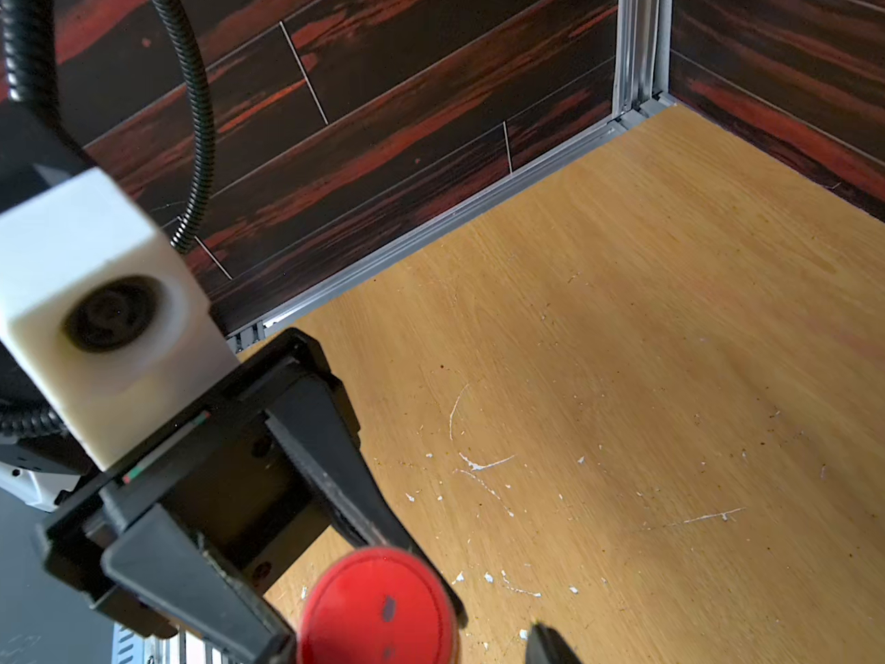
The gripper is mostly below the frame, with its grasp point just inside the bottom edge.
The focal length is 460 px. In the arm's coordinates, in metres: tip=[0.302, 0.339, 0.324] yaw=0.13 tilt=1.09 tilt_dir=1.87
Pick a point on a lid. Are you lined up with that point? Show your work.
Lid: pixel (376, 642)
Spot straight below the gripper: (404, 655)
Gap right in the picture ≈ -0.005 m
Gap up in the picture ≈ 0.002 m
Picture right, in the arm's axes = (cos(yaw), sin(yaw)) = (cos(0.13), sin(0.13)) = (0.992, 0.130)
Picture up, in the arm's axes = (-sin(yaw), cos(yaw)) = (-0.130, 0.992)
Move = gap right · picture right + gap up · picture up = -0.005 · (0.992, 0.130) + 0.002 · (-0.130, 0.992) = (-0.005, 0.001) m
Goal = tip + move = (0.302, 0.339) + (-0.005, 0.001) = (0.297, 0.340) m
Length of the move = √((-0.005)² + 0.001²) = 0.005 m
Lined up (within 0.02 m)? 0.005 < 0.02, so yes
